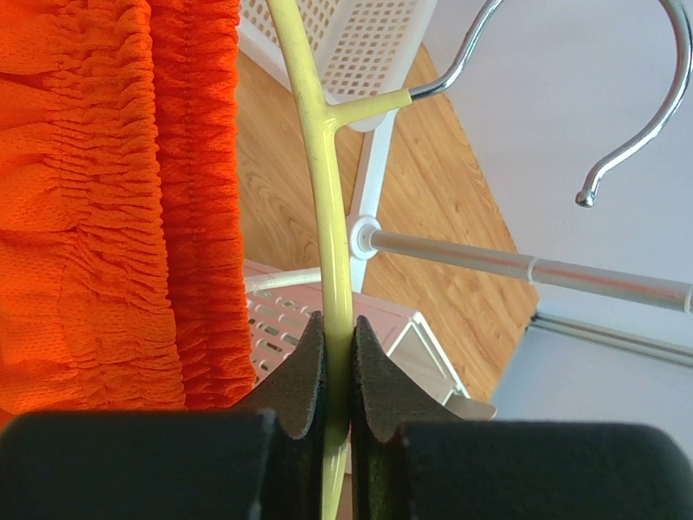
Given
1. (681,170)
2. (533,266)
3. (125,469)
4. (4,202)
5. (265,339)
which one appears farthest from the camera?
(681,170)

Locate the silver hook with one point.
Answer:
(660,123)

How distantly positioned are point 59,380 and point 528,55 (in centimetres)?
61.8

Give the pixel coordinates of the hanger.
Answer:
(329, 217)

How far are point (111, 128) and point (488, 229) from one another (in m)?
0.786

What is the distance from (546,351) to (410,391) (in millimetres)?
1065

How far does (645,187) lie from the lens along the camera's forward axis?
0.644 m

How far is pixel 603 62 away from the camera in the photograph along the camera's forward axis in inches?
21.39

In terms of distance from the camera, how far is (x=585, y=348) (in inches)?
39.41

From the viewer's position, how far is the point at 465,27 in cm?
60.5

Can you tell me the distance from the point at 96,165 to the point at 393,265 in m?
0.567

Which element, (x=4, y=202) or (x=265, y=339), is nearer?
(x=4, y=202)

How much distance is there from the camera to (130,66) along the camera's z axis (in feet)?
0.446

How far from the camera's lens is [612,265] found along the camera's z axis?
0.812m

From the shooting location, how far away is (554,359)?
3.351 feet

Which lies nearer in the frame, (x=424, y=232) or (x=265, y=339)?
(x=265, y=339)

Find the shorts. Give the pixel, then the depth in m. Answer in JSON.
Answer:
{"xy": [136, 195], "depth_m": 0.143}

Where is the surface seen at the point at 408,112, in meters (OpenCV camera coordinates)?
(0.087, -0.207, 0.660)

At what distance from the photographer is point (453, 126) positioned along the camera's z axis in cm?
73.4

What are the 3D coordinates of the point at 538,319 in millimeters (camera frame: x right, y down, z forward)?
(445, 138, 1080)
